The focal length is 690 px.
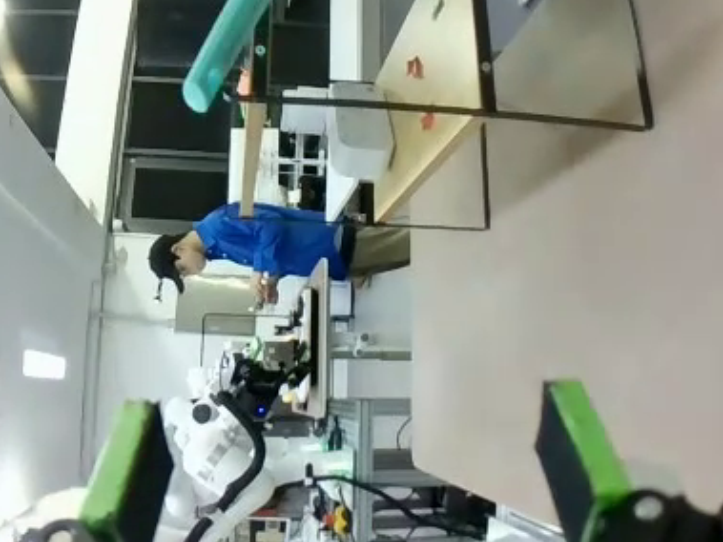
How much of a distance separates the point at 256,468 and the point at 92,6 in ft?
19.57

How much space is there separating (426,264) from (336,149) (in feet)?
1.56

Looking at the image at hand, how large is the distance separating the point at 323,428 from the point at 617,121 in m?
2.52

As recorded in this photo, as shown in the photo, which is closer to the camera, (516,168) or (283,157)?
(516,168)

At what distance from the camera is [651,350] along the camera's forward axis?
54.7 cm

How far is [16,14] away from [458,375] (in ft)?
20.60

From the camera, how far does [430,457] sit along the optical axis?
1.17m

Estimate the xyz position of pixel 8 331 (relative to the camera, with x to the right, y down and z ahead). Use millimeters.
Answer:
(-2114, 396, 3760)

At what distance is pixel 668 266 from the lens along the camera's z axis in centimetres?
52.7

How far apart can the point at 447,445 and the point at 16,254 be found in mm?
3645

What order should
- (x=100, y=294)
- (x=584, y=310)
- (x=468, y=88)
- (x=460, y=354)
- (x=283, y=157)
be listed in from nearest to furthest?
(x=468, y=88) < (x=584, y=310) < (x=460, y=354) < (x=283, y=157) < (x=100, y=294)

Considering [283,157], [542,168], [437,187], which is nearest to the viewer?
[542,168]

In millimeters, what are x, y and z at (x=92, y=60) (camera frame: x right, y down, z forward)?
(-2489, -1933, 5815)

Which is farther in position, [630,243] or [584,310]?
[584,310]

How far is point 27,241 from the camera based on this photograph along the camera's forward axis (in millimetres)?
4067

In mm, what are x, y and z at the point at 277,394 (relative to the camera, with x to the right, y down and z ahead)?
(-152, 227, 1241)

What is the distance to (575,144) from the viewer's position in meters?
0.69

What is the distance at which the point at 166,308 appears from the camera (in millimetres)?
6197

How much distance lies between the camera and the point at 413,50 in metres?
0.72

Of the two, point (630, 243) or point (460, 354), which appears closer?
point (630, 243)

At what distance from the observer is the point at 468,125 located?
0.56 m

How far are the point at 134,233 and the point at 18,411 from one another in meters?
2.55

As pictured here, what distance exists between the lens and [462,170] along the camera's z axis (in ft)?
3.47
